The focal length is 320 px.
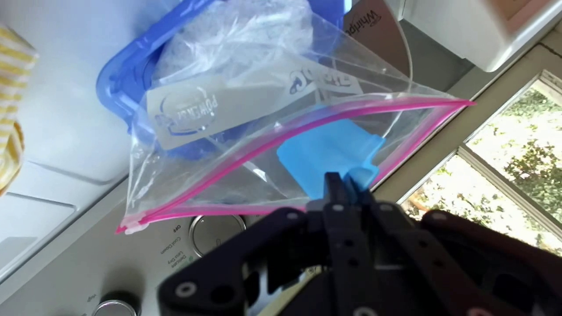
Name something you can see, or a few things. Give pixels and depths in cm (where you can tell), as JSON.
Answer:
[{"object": "blue spoon", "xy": [326, 149], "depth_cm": 17.8}, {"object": "blue tray", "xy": [121, 76], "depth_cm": 23.6}, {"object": "clear zip bag", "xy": [259, 101]}]

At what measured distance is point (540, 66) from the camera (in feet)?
2.32

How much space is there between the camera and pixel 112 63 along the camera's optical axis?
223mm

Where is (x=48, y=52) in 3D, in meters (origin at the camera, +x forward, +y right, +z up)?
(0.228, -0.167, 0.076)

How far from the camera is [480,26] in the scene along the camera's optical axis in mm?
449

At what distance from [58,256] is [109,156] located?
147 mm

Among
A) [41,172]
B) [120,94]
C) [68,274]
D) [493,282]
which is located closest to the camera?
[493,282]

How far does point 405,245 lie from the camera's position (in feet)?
0.32

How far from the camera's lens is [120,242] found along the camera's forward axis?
0.39m

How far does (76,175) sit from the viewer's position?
34.3 cm

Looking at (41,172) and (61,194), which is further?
(61,194)

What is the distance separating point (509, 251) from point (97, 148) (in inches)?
13.93

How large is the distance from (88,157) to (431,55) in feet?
1.97

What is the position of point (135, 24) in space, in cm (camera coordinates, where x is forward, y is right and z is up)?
(25.3, -11.6, 10.6)

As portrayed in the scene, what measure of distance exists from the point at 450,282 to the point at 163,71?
27.3cm

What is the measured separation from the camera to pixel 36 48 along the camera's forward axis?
222mm

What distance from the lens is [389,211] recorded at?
12.5cm

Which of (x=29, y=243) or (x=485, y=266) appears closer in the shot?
(x=485, y=266)
